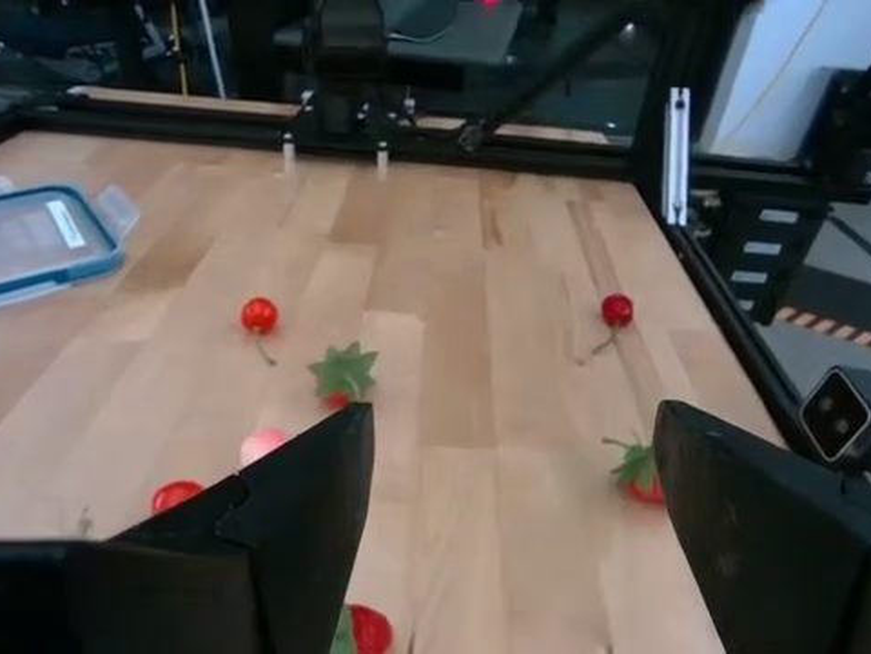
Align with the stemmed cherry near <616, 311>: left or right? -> Right, judging by the image.
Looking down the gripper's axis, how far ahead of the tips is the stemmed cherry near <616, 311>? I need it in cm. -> Approximately 33.5 centimetres.
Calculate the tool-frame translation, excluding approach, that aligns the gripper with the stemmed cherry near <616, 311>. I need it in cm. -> The gripper should go 11.6 centimetres right and 8.3 centimetres down.
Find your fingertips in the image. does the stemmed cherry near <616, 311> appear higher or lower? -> The stemmed cherry near <616, 311> is higher in the image.
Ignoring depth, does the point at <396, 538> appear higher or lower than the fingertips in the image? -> The point at <396, 538> is lower in the image.
